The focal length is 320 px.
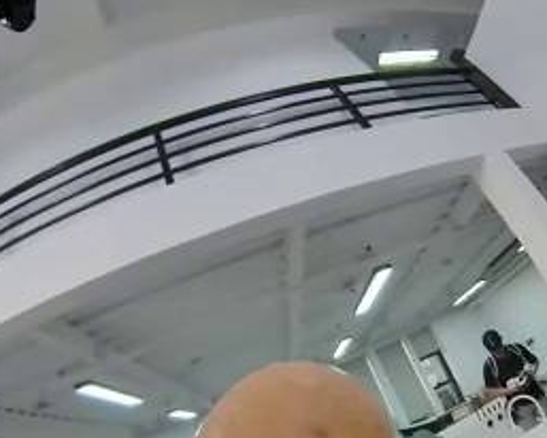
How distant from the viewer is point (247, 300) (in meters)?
2.86

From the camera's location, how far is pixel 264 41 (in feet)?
11.49

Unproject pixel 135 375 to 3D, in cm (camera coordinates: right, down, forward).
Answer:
(-163.3, 170.9, 321.3)

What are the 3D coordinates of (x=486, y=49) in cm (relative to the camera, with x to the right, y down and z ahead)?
(193.0, -171.9, 270.9)

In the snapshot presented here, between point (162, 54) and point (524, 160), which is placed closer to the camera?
point (524, 160)

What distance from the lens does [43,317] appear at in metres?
1.60

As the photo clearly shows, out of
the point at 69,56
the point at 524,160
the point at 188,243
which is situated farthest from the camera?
the point at 69,56

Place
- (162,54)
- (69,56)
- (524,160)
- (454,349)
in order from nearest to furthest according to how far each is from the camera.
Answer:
(524,160) < (69,56) < (162,54) < (454,349)

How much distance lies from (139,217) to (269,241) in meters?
0.95

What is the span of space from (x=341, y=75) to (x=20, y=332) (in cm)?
335.2

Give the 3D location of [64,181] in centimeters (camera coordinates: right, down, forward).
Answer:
(-158.2, -35.9, 231.3)

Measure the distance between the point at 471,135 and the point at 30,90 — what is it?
3763mm

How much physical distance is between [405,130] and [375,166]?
461 millimetres

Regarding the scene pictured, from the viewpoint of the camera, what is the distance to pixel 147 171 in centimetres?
231.5

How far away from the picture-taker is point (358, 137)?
2.13 m

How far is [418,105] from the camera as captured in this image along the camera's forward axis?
2734mm

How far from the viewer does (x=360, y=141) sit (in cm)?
210.5

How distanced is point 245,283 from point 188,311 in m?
0.57

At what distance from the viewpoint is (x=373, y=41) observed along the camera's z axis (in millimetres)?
5394

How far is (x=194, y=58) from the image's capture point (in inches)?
126.14

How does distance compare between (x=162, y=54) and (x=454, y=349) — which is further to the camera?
(x=454, y=349)

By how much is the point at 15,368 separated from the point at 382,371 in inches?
231.43
